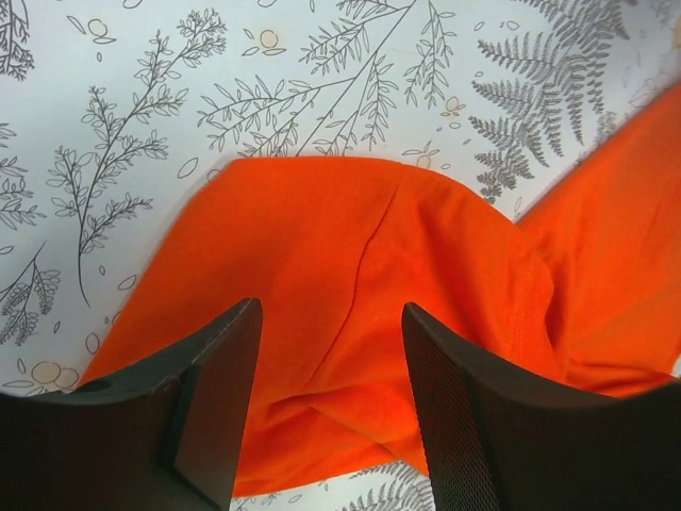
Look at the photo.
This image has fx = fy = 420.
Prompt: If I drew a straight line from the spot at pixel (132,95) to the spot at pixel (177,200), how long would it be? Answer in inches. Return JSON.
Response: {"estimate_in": 1.7}

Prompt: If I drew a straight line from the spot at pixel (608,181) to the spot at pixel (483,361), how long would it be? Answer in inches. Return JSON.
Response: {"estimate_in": 9.5}

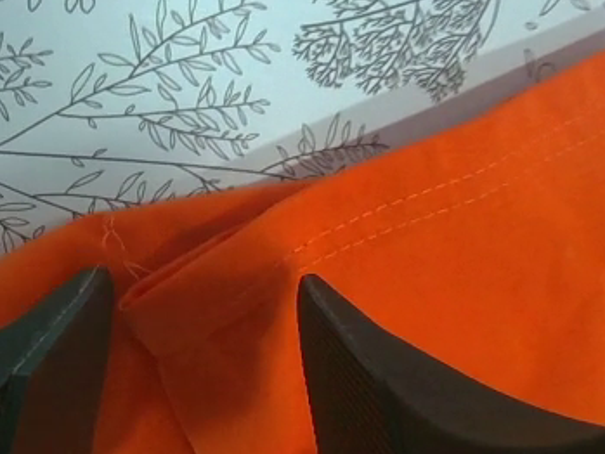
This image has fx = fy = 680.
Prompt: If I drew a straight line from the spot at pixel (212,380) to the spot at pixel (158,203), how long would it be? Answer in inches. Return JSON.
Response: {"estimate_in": 1.7}

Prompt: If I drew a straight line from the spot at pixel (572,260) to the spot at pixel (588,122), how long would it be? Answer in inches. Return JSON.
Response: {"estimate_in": 1.4}

